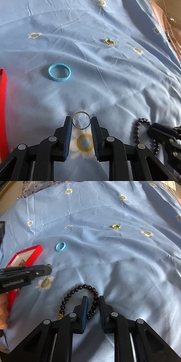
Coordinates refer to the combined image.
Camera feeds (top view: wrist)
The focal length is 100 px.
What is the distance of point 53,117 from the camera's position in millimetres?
135

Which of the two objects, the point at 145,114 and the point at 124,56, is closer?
the point at 145,114

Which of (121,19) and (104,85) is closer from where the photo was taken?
(104,85)

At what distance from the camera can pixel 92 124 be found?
106 mm

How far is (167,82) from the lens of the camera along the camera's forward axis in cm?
23.5

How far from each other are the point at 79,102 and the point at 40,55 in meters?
0.126

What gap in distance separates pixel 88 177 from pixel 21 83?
183 millimetres

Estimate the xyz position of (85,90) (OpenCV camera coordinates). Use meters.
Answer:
(-0.008, 0.001, 0.171)

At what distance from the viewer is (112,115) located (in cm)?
15.5

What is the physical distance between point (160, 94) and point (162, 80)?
0.205 feet

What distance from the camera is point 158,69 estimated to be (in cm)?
26.0

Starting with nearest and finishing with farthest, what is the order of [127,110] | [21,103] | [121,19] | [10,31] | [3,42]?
[21,103]
[127,110]
[3,42]
[10,31]
[121,19]

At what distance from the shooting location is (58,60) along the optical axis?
18.4cm

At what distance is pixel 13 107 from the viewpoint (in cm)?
12.8

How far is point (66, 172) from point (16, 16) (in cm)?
45.1

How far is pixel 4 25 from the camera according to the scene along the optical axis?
208mm

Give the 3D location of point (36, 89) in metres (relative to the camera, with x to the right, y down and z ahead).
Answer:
(-0.088, -0.002, 0.154)

